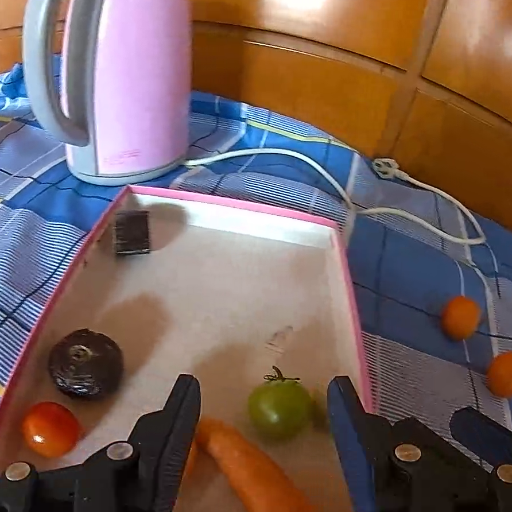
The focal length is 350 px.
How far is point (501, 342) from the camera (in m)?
0.29
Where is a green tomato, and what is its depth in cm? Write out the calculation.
Pixel: (279, 408)
Edge pixels: (255, 387), (306, 429)
Size in the image = √((306 − 255)² + (429 − 387)²) = 66 px
Real size ≈ 3.4 cm
Distance = focal length × real size / size in the image = 350 × 3.4 / 66 = 18.0 cm
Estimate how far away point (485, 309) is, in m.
0.32
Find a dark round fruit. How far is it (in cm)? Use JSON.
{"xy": [86, 361], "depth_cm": 17.0}
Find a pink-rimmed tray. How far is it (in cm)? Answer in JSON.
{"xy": [344, 288], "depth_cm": 24.6}
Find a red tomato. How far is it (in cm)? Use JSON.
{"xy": [50, 429], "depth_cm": 13.8}
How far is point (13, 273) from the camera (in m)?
0.22
